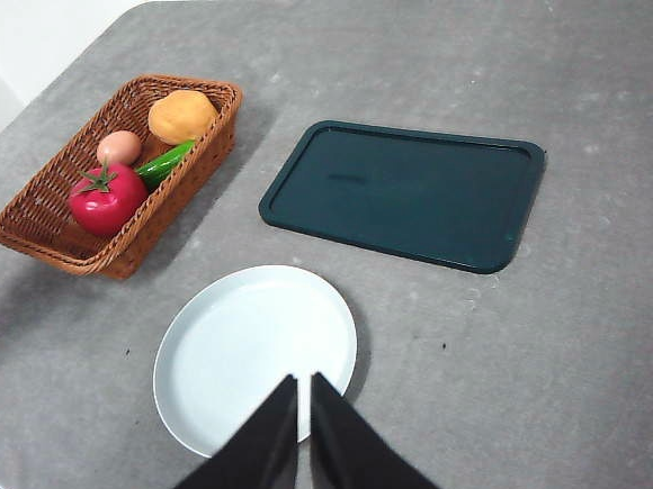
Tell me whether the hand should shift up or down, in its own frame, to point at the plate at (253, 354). down
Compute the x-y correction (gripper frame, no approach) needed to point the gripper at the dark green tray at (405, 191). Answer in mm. right 107 millimeters, down 44 millimeters
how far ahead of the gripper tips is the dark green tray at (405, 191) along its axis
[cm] 41.3 centimeters
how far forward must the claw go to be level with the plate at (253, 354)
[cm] 29.4 centimeters
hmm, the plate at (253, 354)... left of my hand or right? left
